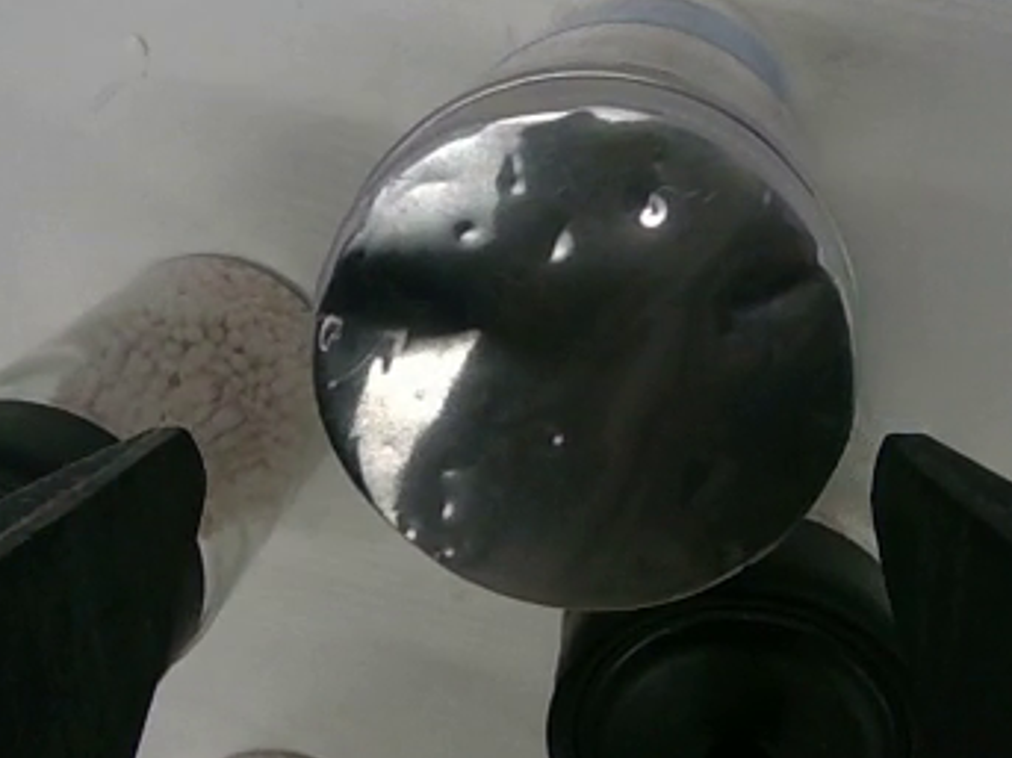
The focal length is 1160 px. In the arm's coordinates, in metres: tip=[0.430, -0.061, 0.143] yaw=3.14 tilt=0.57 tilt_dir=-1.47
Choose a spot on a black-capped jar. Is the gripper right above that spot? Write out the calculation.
Black-capped jar: at (739, 729)
Spot straight below the gripper: (536, 454)
Offset right in the picture ≈ 0.029 m
Offset up in the picture ≈ -0.053 m
Picture right, in the arm's axes = (cos(yaw), sin(yaw)) = (cos(3.14), sin(3.14)) = (-1.000, 0.002)
Picture up, in the arm's axes = (-sin(yaw), cos(yaw)) = (-0.002, -1.000)
Move = offset right * picture right + offset up * picture up = 0.029 * (-1.000, 0.002) + (-0.053) * (-0.002, -1.000) = (-0.029, 0.053) m
New position = tip + move = (0.430, -0.061) + (-0.029, 0.053) = (0.401, -0.008) m
Length of the move = sqrt((-0.029)^2 + 0.053^2) = 0.060 m
Lined up (within 0.02 m)? 0.060 >= 0.02, so no
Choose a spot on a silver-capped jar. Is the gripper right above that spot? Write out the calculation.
Silver-capped jar: at (585, 349)
Spot straight below the gripper: (536, 454)
Offset right in the picture ≈ 0.008 m
Offset up in the picture ≈ 0.024 m
Picture right, in the arm's axes = (cos(yaw), sin(yaw)) = (cos(3.14), sin(3.14)) = (-1.000, 0.002)
Picture up, in the arm's axes = (-sin(yaw), cos(yaw)) = (-0.002, -1.000)
Move = offset right * picture right + offset up * picture up = 0.008 * (-1.000, 0.002) + 0.024 * (-0.002, -1.000) = (-0.008, -0.024) m
New position = tip + move = (0.430, -0.061) + (-0.008, -0.024) = (0.422, -0.085) m
Length of the move = sqrt((-0.008)^2 + (-0.024)^2) = 0.025 m
Lined up (within 0.02 m)? 0.025 >= 0.02, so no
